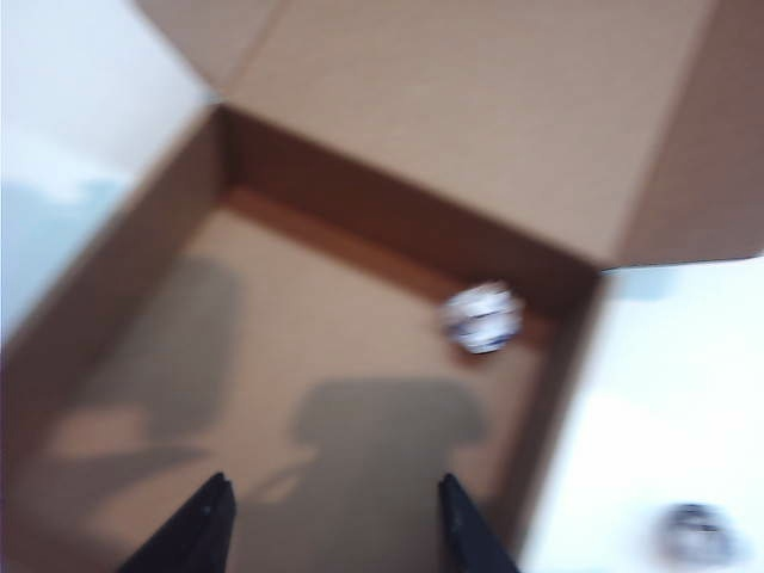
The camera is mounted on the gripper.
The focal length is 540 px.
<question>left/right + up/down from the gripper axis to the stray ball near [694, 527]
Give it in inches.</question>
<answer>right by 5.6in / down by 5.3in</answer>
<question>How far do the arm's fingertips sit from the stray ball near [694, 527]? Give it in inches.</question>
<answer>8.5in</answer>
